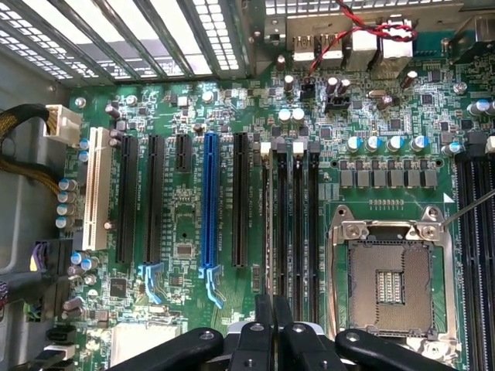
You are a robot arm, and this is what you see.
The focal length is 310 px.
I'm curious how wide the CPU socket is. Approximately 0.050 m.
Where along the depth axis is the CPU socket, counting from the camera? Approximately 0.192 m.
